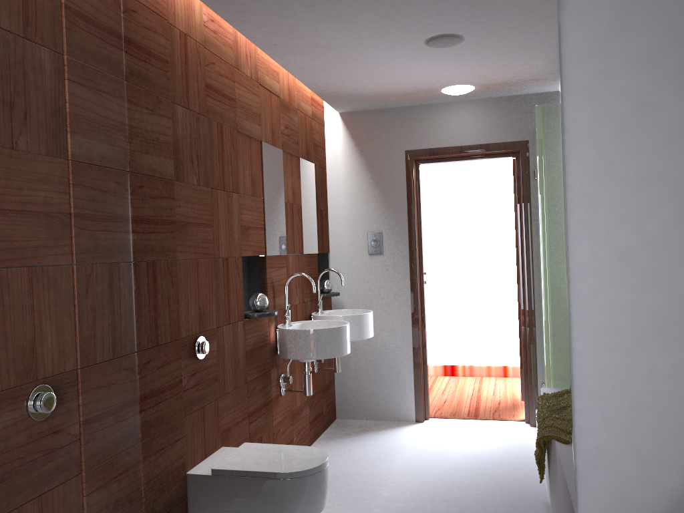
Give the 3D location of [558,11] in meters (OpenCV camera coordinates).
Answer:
(0.63, -0.71, 1.72)

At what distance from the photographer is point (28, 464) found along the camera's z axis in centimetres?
161

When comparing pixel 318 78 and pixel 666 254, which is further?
pixel 318 78

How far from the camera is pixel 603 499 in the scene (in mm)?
1718

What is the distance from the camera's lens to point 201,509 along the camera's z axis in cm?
203

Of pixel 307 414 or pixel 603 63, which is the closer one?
pixel 603 63

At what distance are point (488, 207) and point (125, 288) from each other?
48.8 inches

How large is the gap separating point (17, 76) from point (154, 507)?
1467 mm

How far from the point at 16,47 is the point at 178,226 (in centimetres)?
71

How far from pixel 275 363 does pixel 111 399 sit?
0.55 meters

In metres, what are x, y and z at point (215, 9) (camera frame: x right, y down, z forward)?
(-0.42, -0.83, 1.99)

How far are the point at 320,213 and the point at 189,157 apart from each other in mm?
507

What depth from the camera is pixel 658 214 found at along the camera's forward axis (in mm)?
1667

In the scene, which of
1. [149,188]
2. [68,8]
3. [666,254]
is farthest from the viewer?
[149,188]

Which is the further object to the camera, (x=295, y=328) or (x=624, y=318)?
(x=295, y=328)

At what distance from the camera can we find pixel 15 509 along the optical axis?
156 centimetres

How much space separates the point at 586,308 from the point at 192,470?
1.40 metres

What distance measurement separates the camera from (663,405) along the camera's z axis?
1.67 m

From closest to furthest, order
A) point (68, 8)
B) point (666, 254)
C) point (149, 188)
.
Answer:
point (666, 254) < point (68, 8) < point (149, 188)

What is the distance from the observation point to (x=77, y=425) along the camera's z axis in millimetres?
1793

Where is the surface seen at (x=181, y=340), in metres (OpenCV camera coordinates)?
(-0.55, 0.29, 2.04)

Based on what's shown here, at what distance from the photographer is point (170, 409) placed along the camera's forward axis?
2.06m

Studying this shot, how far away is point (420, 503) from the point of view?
184 cm
